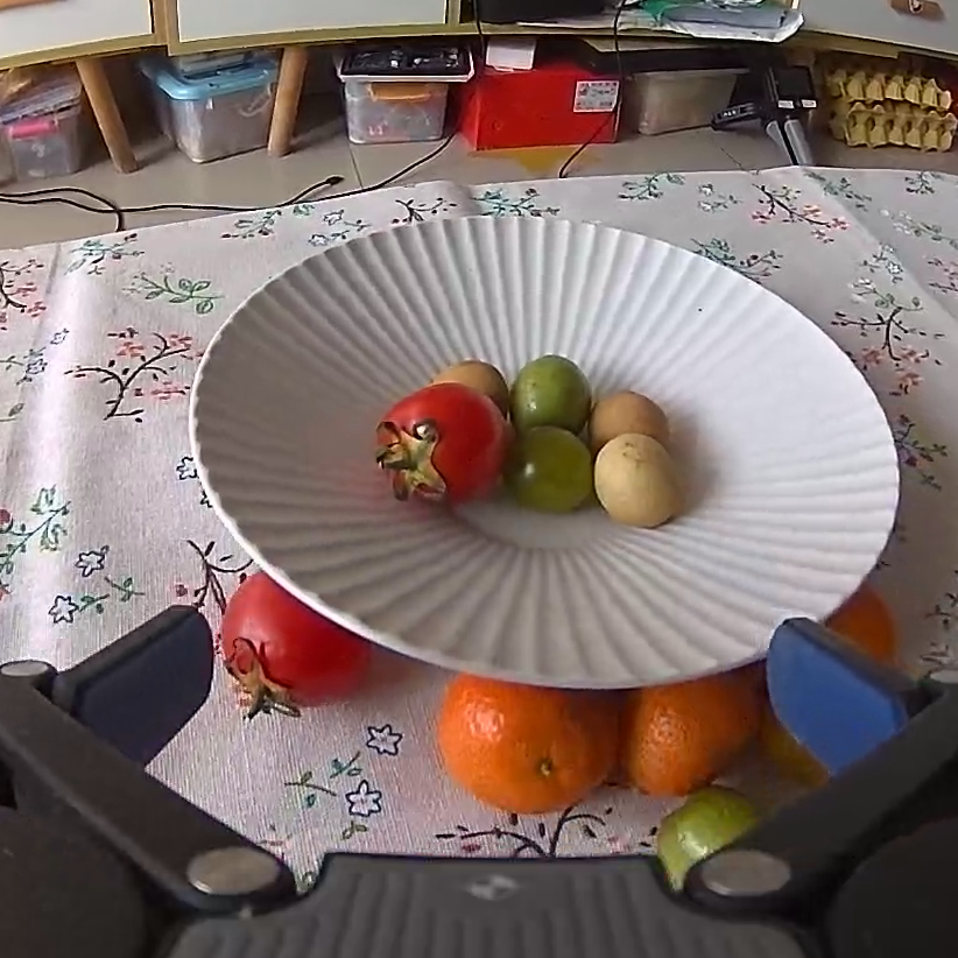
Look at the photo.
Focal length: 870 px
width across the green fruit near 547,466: 1.0 in
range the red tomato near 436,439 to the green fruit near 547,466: 1.5 in
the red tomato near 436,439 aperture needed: 1.5 in
